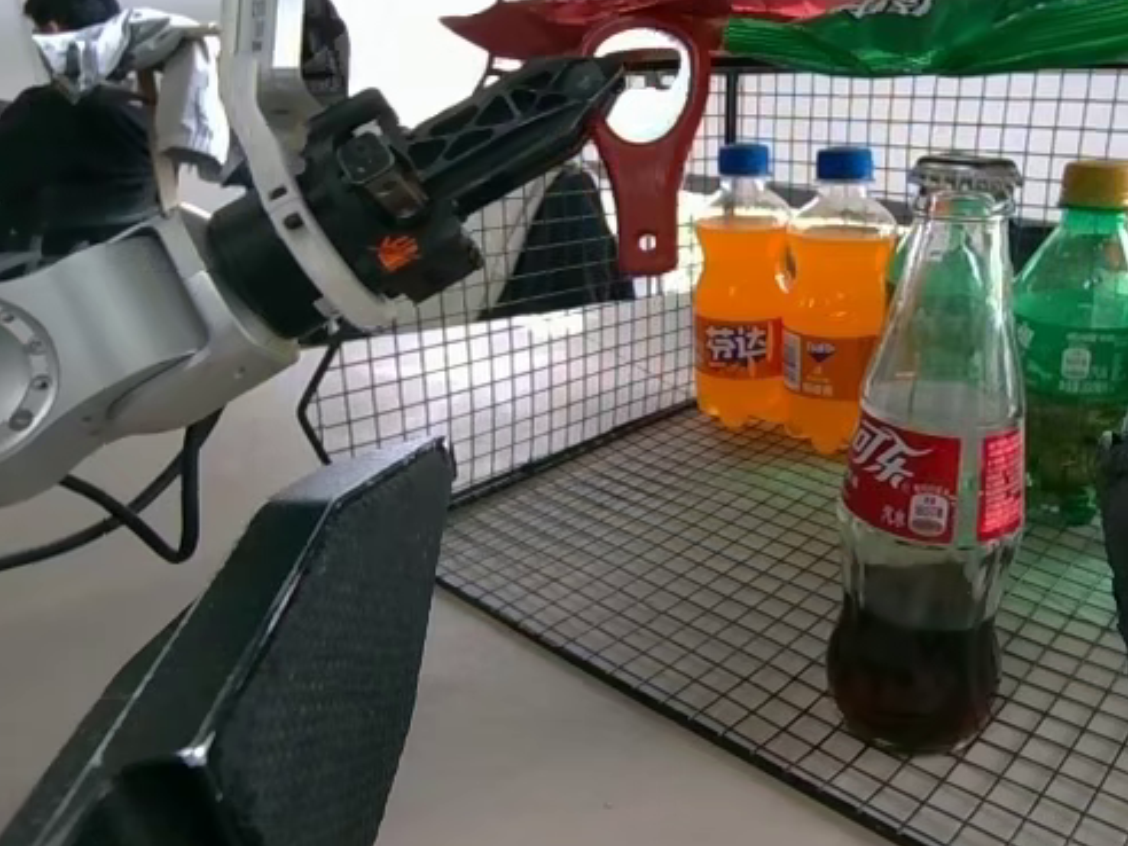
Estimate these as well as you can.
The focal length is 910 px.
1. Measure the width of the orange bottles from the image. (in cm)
4.7
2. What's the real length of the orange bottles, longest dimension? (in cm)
15.7
